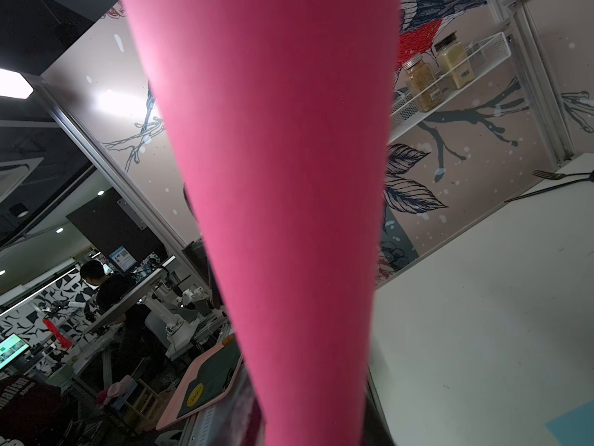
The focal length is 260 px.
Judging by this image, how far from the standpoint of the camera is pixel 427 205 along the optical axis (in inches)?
30.93

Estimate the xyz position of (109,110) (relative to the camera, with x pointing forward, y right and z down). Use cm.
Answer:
(67.9, -49.0, -27.4)

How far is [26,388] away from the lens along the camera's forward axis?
183.5 cm

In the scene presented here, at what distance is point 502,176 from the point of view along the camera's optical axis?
763mm

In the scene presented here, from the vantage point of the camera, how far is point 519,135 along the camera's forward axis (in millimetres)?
732

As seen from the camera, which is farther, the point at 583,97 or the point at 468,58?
the point at 583,97

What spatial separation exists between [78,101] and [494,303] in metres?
1.049

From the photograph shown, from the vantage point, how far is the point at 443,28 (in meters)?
0.653

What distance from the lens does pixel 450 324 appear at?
1.764 ft

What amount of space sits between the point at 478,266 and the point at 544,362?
23.3 centimetres

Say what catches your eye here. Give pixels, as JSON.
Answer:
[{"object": "paper", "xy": [284, 188]}]

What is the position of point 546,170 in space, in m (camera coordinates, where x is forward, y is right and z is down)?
(0.757, 0.715, -0.140)

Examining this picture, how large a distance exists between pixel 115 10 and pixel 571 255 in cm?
108.5

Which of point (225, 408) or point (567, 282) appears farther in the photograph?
point (225, 408)

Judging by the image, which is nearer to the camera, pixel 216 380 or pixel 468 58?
pixel 468 58

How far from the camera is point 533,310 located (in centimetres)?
46.1

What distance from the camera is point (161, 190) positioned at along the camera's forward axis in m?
0.744

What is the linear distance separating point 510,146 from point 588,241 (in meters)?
0.346
